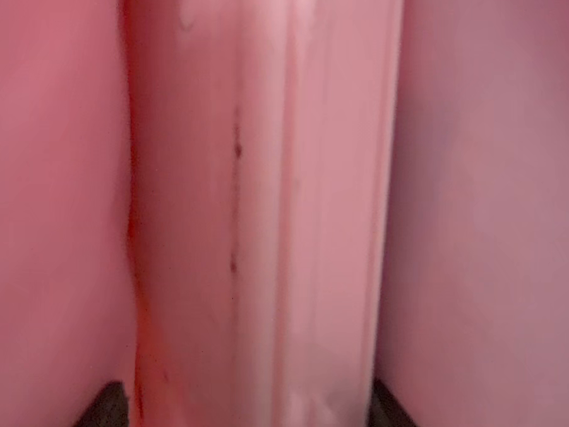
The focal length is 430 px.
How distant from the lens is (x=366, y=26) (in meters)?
0.07

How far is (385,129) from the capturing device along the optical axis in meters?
0.08

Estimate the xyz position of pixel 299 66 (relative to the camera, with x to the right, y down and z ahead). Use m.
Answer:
(0.002, -0.024, 0.070)

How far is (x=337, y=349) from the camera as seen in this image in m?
0.09

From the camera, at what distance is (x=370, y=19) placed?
74mm

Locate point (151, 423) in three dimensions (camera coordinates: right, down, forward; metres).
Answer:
(-0.040, 0.057, 0.131)

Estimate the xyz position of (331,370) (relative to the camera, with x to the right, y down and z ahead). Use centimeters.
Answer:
(0.9, 2.8, 8.9)

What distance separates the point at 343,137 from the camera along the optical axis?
0.08 metres

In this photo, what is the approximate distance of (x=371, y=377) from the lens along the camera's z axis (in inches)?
3.74

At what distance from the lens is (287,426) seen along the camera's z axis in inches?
3.44

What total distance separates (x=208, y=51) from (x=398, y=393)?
0.08 m

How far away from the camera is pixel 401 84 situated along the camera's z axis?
0.277 ft

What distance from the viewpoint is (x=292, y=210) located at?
77 mm
